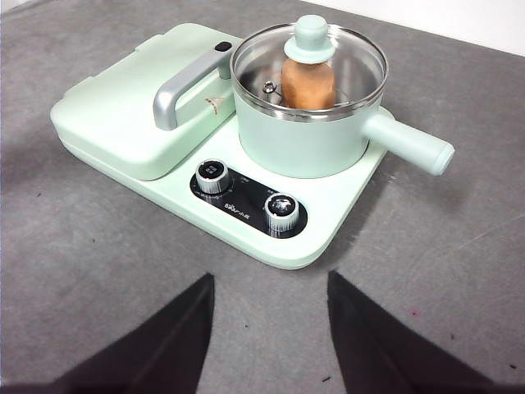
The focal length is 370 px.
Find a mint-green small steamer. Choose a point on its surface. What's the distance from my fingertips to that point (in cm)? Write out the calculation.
Where the fingertips would meet: at (272, 284), depth ≈ 12.3 cm
Mint-green small steamer: at (294, 143), depth ≈ 35.5 cm
Ahead = object depth − fingertip depth = 35.5 − 12.3 = 23.2 cm
Right of the fingertips ≈ 2.3 cm
Down from the fingertips ≈ -8.0 cm
Distance = √(ahead² + right² + down²) = √(23.2² + 2.3² + (-8.0)²) = 24.6 cm
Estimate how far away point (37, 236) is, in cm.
41.7
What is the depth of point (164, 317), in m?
0.09
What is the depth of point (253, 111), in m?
0.35
